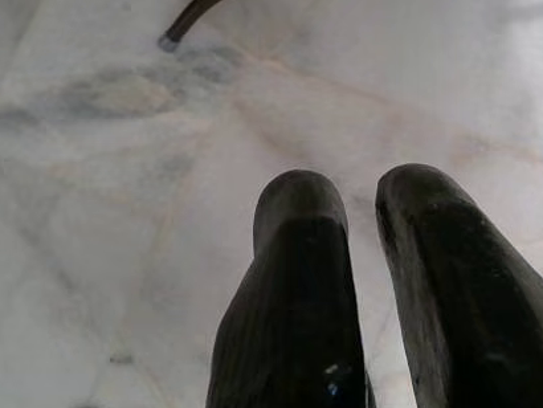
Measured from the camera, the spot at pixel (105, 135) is 29.0 inches away.
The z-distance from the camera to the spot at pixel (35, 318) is 28.4 inches.
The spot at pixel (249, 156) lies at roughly 27.4 inches from the camera.
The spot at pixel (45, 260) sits 28.7 inches from the camera.
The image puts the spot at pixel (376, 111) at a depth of 26.5 inches.
